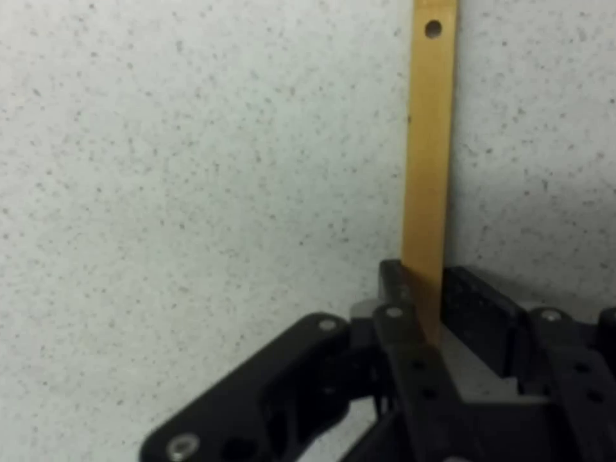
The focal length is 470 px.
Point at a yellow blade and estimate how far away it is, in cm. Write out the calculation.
Pixel: (430, 61)
Opposite edges: (406, 169), (448, 172)
Size in pixels = √((448 − 406)² + (172 − 169)²) = 42 px
True size ≈ 1.4 cm
Depth = focal length × true size / size in pixels = 470 × 1.4 / 42 = 15.7 cm
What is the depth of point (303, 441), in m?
0.110
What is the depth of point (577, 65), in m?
0.145
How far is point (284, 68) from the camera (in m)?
0.152
